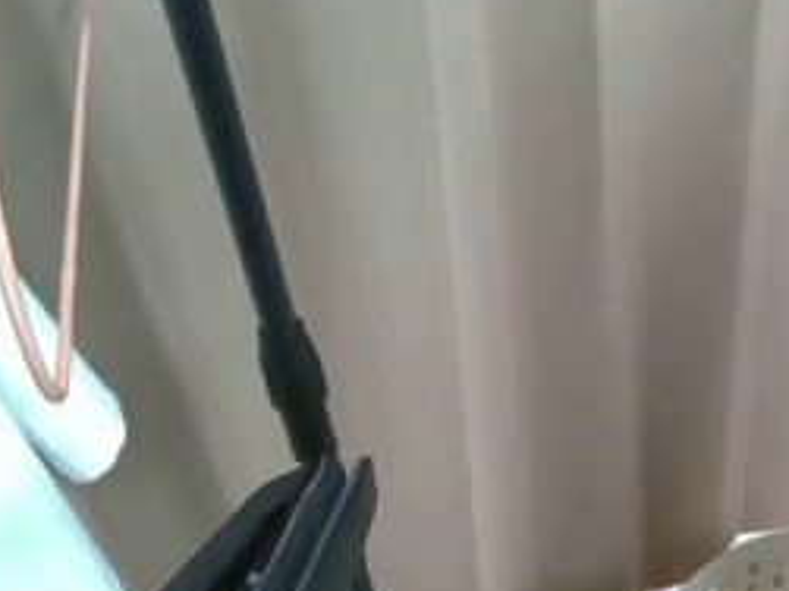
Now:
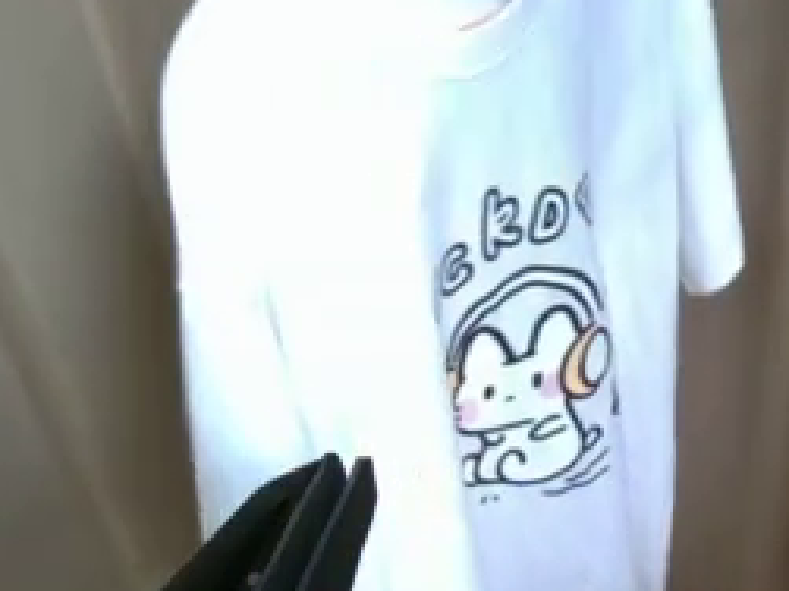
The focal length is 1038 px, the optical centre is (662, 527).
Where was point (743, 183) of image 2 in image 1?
[95, 339]
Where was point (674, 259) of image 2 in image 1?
[27, 451]
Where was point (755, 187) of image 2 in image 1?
[114, 338]
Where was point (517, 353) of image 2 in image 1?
out of view
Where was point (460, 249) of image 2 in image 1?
out of view
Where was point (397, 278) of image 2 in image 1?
out of view
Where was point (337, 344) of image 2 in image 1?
out of view
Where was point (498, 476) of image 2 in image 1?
out of view
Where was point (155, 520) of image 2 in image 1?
out of view
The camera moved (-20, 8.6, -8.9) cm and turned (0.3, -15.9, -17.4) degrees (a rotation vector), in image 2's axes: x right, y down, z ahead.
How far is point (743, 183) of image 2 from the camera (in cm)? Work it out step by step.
Same point in image 1: (95, 339)
Lens distortion: small
Corrected for the turn = (95, 339) rotated by (-0.3, 15.9, 17.4) degrees = (494, 257)
Parallax in x = 494 - 743 = -249 px
Pixels from centre = 494 - 662 = -168 px
Depth = (focal length * move right - pixels from centre * move ahead) / parallax = (1038 * (-20) - (-168) * (-8.9)) / (-249) = (-20760 - 1495.2) / (-249) = -22255.2 / (-249) = 89.4 cm
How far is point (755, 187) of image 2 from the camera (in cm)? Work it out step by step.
Same point in image 1: (114, 338)
Lens distortion: small
Corrected for the turn = (114, 338) rotated by (-0.3, 15.9, 17.4) degrees = (510, 260)
Parallax in x = 510 - 755 = -245 px
Pixels from centre = 510 - 662 = -152 px
Depth = (focal length * move right - pixels from centre * move ahead) / parallax = (1038 * (-20) - (-152) * (-8.9)) / (-245) = (-20760 - 1352.8) / (-245) = -22112.8 / (-245) = 90.3 cm
